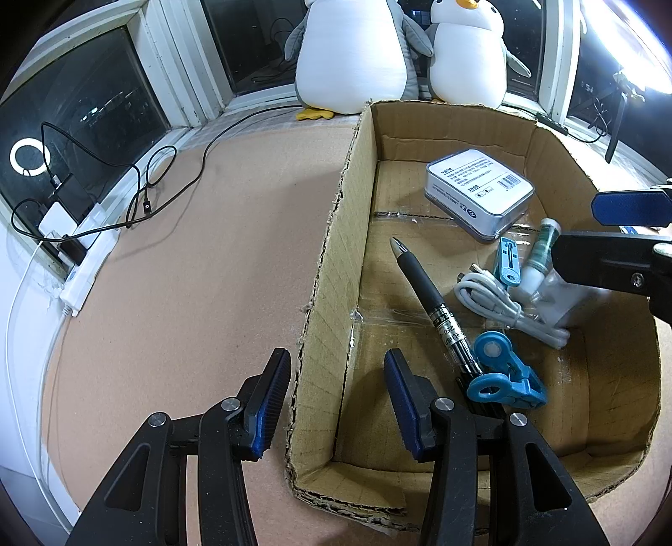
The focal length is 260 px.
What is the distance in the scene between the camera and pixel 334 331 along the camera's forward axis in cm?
10.8

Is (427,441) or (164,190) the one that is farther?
(164,190)

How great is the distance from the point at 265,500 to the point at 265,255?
0.16m

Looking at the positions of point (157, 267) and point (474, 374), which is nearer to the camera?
point (474, 374)

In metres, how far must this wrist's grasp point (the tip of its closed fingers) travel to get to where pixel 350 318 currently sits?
0.02

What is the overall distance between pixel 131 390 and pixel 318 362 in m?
0.17

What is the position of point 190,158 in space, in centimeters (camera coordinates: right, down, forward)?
(-23.3, -20.4, 32.5)

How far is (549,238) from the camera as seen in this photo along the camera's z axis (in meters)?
0.12

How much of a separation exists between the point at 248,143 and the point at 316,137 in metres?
0.10

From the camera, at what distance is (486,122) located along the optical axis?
0.17 metres

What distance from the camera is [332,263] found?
10.4 centimetres

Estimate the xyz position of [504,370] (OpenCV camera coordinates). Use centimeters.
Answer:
(8.2, 4.1, 10.3)

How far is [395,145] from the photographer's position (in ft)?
0.68

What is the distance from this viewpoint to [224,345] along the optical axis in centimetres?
15.4

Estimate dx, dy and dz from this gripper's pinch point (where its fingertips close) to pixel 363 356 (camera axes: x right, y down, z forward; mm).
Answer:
(14, 2, 1)

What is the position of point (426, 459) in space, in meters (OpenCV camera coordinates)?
(0.027, 0.052, 0.061)

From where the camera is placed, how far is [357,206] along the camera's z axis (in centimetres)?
14.7

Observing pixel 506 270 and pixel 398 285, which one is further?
pixel 398 285

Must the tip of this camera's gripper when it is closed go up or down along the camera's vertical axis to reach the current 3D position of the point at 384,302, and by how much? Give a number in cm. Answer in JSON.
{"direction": "up", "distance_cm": 2.6}

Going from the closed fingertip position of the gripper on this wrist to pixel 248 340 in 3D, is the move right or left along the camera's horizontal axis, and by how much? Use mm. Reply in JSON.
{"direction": "left", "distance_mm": 55}

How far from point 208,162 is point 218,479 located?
36.5cm

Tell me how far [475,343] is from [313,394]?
0.08 m

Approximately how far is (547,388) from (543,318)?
0.04 m

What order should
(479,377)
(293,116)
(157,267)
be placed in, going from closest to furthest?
(479,377) → (157,267) → (293,116)

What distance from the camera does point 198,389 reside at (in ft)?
0.46

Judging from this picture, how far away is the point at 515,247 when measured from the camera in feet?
0.45

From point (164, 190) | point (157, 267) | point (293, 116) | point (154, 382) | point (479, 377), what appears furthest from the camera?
point (293, 116)
